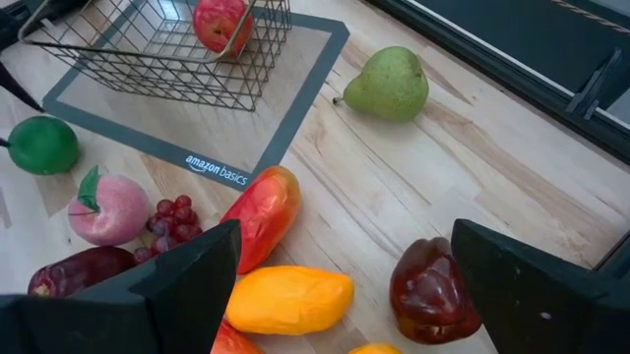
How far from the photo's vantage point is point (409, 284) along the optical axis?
0.25 m

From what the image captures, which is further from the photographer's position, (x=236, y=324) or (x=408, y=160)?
(x=408, y=160)

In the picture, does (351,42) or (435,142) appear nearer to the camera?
(435,142)

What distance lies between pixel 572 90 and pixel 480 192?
162 millimetres

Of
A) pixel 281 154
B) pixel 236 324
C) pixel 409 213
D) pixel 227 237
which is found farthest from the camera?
pixel 281 154

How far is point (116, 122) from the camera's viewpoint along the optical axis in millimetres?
458

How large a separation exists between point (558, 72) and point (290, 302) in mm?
392

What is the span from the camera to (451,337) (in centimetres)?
24.0

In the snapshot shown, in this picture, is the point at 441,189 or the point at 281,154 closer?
the point at 441,189

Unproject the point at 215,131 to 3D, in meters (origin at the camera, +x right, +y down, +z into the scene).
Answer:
(-0.136, -0.063, 0.424)

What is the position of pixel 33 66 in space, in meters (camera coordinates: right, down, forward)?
(-0.488, -0.194, 0.546)

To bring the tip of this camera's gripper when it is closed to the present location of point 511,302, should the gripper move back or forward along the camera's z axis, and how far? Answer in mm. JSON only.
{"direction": "back", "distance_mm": 30}

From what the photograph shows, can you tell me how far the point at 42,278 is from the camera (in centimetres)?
27.9

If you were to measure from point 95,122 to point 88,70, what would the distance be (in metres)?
0.12

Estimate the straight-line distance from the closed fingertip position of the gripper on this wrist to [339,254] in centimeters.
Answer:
23.0

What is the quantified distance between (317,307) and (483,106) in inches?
11.70

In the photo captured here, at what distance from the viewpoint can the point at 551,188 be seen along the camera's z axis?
32.7 cm

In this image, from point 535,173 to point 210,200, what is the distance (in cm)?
36.0

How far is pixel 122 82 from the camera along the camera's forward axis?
19.28 inches

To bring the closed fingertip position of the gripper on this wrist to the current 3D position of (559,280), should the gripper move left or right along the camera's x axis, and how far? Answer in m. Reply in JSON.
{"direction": "right", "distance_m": 0.039}

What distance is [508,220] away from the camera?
1.050 feet

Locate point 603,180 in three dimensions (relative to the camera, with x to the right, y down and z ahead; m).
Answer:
(0.289, 0.001, 0.322)

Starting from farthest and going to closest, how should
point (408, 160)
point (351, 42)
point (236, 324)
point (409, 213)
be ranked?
point (351, 42)
point (408, 160)
point (409, 213)
point (236, 324)

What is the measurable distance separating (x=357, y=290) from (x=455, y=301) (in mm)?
103

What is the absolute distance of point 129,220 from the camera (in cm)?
32.7

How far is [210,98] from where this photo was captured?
0.45m

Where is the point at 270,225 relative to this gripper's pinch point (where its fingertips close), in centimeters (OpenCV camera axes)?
(-5.6, 2.5, 19.4)
